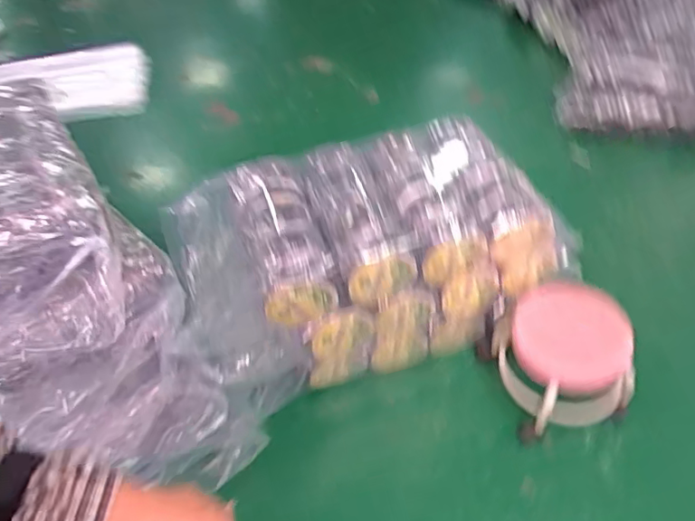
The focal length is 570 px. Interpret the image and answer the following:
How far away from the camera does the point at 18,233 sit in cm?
102.9

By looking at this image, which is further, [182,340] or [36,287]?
[182,340]

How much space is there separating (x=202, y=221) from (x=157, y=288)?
0.613ft

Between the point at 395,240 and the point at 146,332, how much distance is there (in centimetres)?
55.8

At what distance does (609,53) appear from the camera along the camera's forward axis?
2175 millimetres

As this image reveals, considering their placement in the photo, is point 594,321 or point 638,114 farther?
point 638,114

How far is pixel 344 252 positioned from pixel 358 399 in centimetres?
50.6

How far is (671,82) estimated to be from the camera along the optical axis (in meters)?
2.146

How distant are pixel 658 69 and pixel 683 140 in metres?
0.353

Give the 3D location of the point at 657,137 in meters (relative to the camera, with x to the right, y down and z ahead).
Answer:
(1.099, -0.435, 1.998)

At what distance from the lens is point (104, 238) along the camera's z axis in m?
1.053

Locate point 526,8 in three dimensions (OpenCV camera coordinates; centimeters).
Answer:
(82.8, -116.7, 262.2)

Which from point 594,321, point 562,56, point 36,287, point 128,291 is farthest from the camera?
point 562,56

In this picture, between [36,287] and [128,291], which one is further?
[128,291]

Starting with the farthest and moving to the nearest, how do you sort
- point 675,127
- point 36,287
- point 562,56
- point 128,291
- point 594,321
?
point 562,56 → point 675,127 → point 594,321 → point 128,291 → point 36,287

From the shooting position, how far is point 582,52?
220.0 centimetres

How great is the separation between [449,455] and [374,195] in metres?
0.660

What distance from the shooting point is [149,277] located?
1.195 meters

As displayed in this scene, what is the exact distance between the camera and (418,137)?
1423mm

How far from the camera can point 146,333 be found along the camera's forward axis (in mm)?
1194

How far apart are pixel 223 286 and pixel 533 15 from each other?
2080 millimetres

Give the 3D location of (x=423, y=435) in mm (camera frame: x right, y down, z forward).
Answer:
(192, 440, 1424)

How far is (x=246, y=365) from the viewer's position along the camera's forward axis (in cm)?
131.1
